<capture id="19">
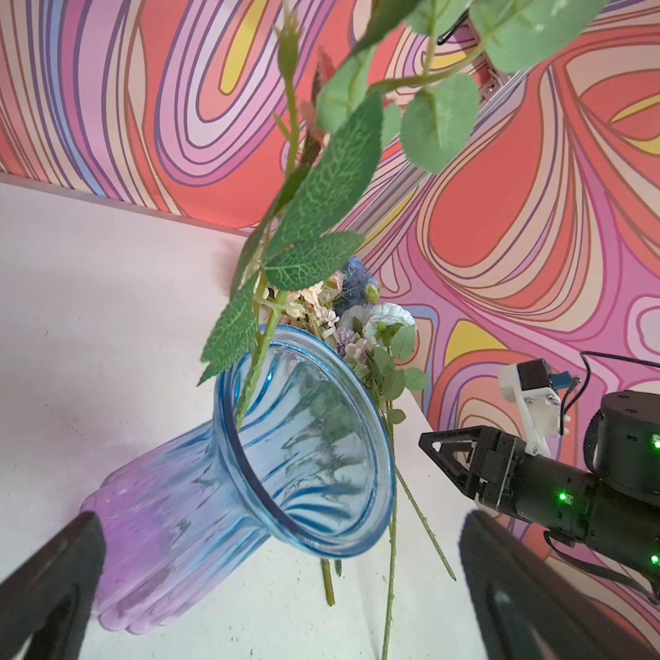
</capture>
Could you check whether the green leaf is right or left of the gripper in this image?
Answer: right
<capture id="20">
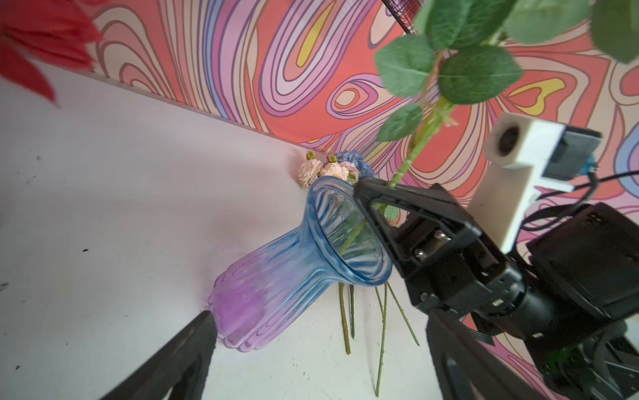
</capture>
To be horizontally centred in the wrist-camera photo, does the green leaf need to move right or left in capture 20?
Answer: left
